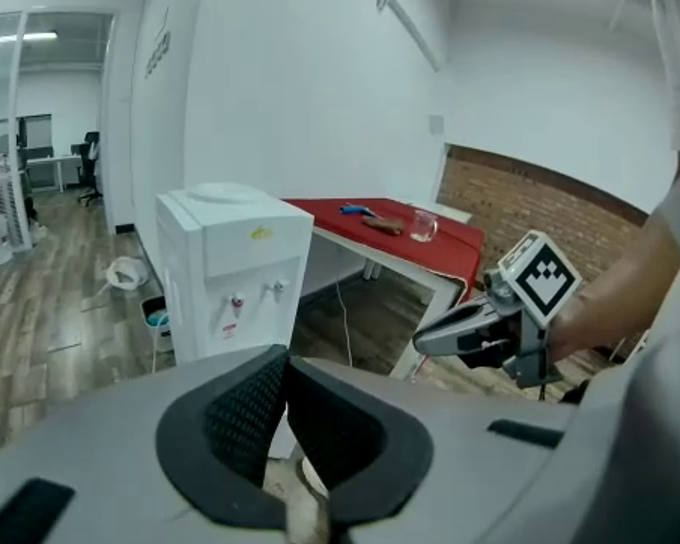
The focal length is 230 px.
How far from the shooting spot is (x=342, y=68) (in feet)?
2.943

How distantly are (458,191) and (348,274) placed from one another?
1.634 metres

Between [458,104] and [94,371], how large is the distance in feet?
11.489

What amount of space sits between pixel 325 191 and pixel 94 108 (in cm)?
409.0

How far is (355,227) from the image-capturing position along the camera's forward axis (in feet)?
2.671

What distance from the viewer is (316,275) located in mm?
1539

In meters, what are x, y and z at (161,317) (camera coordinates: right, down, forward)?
(-0.808, 0.236, 0.843)

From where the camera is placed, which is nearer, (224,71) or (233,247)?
(233,247)

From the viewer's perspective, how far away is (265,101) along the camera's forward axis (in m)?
0.690

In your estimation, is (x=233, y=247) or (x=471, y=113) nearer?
(x=233, y=247)

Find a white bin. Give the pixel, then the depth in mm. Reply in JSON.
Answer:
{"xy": [125, 271], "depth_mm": 1196}

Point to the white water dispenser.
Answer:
(230, 265)

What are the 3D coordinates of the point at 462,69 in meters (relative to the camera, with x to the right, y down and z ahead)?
(1.395, -1.994, 1.791)

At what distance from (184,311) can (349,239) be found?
1.797 feet

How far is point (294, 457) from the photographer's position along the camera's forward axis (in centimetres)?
77.8

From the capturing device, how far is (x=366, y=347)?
1.387 meters

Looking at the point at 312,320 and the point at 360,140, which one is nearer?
the point at 360,140

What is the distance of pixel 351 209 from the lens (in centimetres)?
98.4

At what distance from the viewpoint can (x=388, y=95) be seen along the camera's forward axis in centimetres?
128.5
